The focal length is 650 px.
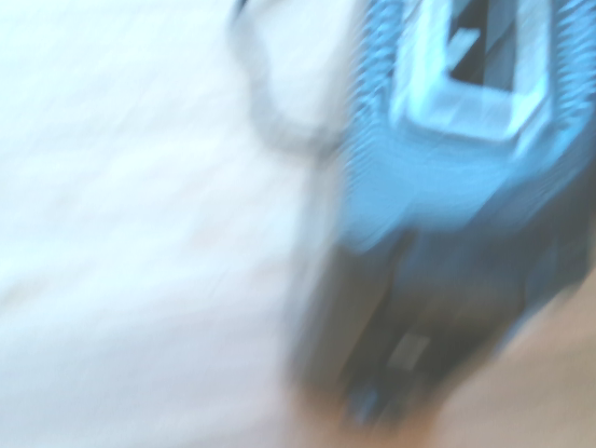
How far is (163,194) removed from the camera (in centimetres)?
33.7

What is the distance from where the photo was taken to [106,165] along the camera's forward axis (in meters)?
0.341

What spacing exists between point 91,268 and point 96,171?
0.054 meters

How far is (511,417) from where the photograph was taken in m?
0.300

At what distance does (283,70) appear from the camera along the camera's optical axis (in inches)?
14.92

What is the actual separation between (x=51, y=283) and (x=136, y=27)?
0.160 meters

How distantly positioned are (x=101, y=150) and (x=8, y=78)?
6.9 cm

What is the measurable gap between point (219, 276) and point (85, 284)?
63mm

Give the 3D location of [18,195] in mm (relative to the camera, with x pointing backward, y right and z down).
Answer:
(-329, -138, -14)

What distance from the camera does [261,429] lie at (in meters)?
0.286

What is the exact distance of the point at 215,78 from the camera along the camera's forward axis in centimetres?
37.2

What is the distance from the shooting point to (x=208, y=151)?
0.351 meters

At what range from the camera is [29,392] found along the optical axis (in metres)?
0.284

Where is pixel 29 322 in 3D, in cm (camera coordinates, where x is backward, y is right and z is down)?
(-30.2, -12.2, 4.5)
